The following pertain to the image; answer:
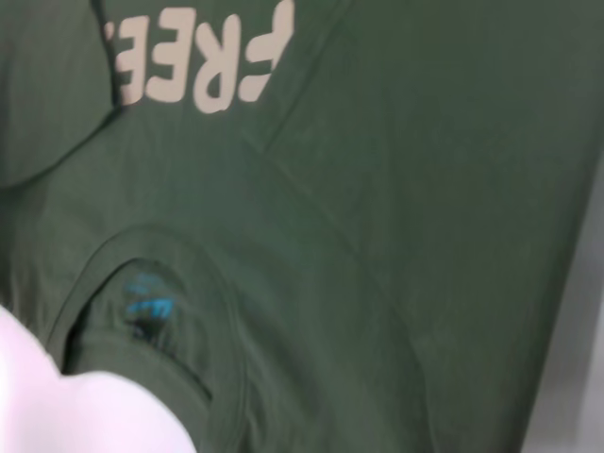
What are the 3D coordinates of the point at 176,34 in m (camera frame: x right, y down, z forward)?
(-0.075, -0.111, 0.331)

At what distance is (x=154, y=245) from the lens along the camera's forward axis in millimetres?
328

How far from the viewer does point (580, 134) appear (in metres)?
0.190

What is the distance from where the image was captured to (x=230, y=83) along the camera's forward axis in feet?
0.982

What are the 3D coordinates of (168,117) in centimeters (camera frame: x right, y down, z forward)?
(-8.0, -6.4, 33.1)

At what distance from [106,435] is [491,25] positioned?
0.317m

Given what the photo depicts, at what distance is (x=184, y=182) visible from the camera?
316 mm

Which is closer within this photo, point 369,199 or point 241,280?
point 369,199

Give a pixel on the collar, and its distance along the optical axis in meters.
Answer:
(142, 284), 0.331 meters

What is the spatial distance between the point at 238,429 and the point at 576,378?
0.157 m

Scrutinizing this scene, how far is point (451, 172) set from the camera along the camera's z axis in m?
0.218

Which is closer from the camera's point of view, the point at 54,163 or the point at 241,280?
the point at 241,280

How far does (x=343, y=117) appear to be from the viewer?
0.827 feet

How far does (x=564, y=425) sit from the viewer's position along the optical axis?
185 mm

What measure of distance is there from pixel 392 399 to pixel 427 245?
0.062 meters

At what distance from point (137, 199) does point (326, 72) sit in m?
0.146

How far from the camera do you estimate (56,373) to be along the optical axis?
39.9cm
